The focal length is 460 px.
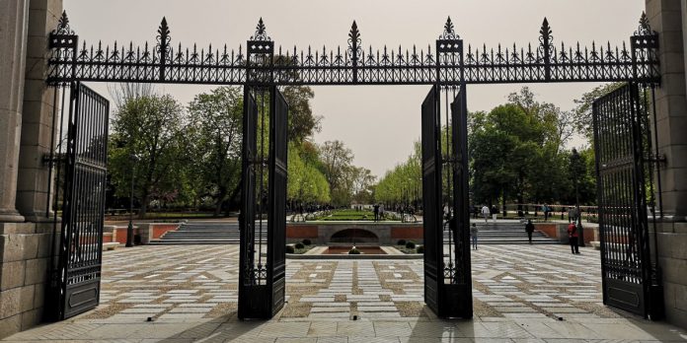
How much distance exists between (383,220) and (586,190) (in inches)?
994

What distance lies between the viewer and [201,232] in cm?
3216

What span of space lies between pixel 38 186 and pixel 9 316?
228cm

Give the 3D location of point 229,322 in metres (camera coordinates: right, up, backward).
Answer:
(-2.01, -2.67, -8.02)

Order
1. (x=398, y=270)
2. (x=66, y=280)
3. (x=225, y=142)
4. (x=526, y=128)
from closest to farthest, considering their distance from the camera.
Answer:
(x=66, y=280)
(x=398, y=270)
(x=225, y=142)
(x=526, y=128)

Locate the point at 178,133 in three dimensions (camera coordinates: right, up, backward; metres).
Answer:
(-15.51, 3.56, -42.72)

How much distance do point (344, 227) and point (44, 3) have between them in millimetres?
22212

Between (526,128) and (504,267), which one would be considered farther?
(526,128)

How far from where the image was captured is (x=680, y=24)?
862cm

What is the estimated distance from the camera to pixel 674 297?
7664 mm

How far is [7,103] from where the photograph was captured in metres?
7.27

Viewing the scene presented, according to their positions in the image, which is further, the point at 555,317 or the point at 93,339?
the point at 555,317

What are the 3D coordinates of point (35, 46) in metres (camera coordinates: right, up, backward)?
(-5.69, 2.30, -8.41)

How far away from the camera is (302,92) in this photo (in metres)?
53.4

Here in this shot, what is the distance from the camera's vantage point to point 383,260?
19.8 m

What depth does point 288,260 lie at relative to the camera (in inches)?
781

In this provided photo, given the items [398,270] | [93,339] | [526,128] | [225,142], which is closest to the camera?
[93,339]

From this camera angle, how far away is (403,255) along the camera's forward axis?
66.8 ft

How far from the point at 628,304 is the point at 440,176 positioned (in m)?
4.30

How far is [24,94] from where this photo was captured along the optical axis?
8258 millimetres

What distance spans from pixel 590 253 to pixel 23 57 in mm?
23903

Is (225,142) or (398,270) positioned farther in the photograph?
(225,142)

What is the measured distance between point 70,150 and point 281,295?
479 cm
